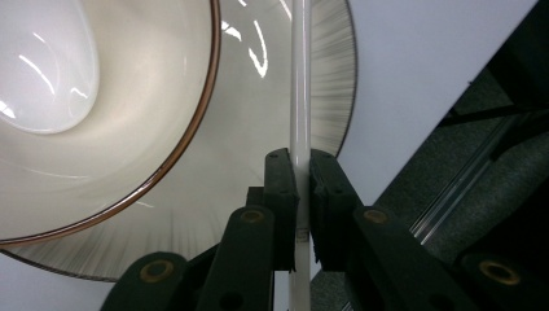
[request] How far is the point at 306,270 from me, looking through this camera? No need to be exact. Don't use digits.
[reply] Ninety millimetres.
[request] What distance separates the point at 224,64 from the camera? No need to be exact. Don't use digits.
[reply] One hundred forty millimetres.
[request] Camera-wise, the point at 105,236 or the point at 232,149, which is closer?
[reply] The point at 105,236.
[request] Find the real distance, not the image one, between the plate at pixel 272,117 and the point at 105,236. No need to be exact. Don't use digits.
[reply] Ninety-four millimetres.
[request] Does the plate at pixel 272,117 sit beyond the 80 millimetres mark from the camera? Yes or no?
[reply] Yes.
